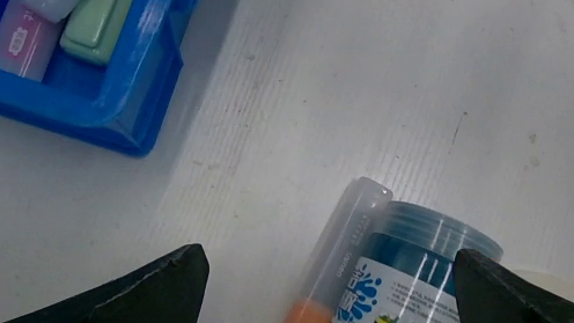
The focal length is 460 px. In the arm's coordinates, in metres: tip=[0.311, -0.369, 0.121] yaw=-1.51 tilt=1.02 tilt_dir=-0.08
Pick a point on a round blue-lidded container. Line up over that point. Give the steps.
Round blue-lidded container: at (397, 312)
Spot straight below the gripper: (293, 259)
Error right in the image ≈ 0.039 m
Error up in the image ≈ -0.022 m
Image right, in the arm's axes = (cos(yaw), sin(yaw)) = (cos(-1.51), sin(-1.51)) = (0.061, -0.998)
Image up, in the arm's axes = (-sin(yaw), cos(yaw)) = (0.998, 0.061)
Move = error right × image right + error up × image up = 0.039 × (0.061, -0.998) + (-0.022) × (0.998, 0.061) = (-0.020, -0.040) m
New position = tip + move = (0.311, -0.369) + (-0.020, -0.040) = (0.291, -0.409) m
Length of the move = √((-0.020)² + (-0.040)²) = 0.045 m
Lined up before the move (within 0.02 m)? 0.045 ≥ 0.02, so no
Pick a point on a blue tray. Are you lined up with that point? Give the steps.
Blue tray: at (112, 107)
Spot straight below the gripper: (293, 259)
Error right in the image ≈ -0.073 m
Error up in the image ≈ 0.052 m
Image right, in the arm's axes = (cos(yaw), sin(yaw)) = (cos(-1.51), sin(-1.51)) = (0.061, -0.998)
Image up, in the arm's axes = (-sin(yaw), cos(yaw)) = (0.998, 0.061)
Move = error right × image right + error up × image up = -0.073 × (0.061, -0.998) + 0.052 × (0.998, 0.061) = (0.047, 0.076) m
New position = tip + move = (0.311, -0.369) + (0.047, 0.076) = (0.358, -0.293) m
Length of the move = √(0.047² + 0.076²) = 0.089 m
Lined up (within 0.02 m)? 0.089 ≥ 0.02, so no
